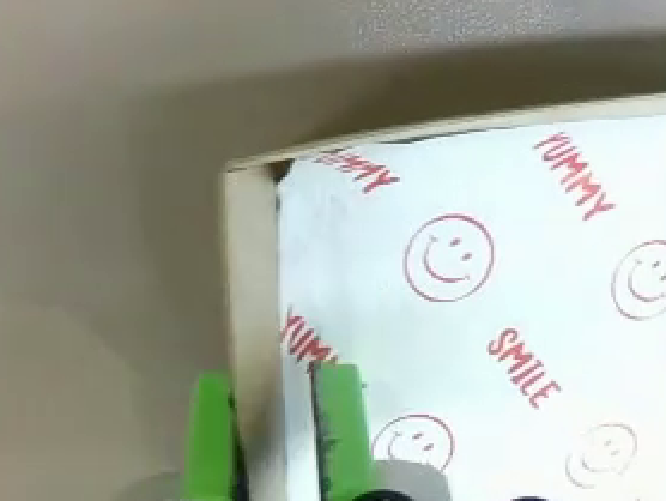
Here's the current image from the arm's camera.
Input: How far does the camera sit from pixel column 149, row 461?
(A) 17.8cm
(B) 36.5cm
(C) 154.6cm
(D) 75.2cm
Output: A
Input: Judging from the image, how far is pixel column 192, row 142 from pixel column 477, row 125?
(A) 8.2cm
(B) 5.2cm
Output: B
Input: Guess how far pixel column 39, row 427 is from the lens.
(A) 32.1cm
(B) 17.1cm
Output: B
